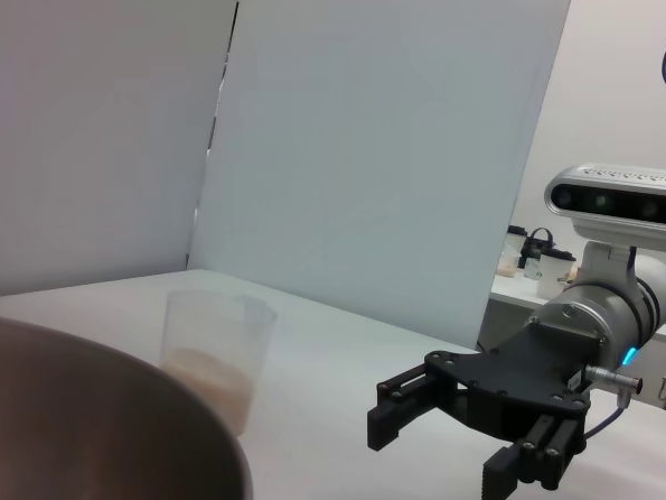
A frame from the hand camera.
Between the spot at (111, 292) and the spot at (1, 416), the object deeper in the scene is the spot at (111, 292).
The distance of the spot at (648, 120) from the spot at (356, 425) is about 208 cm.
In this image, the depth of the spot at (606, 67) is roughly 226 cm.
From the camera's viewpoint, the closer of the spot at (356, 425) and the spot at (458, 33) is the spot at (356, 425).
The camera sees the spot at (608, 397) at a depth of 73 cm.
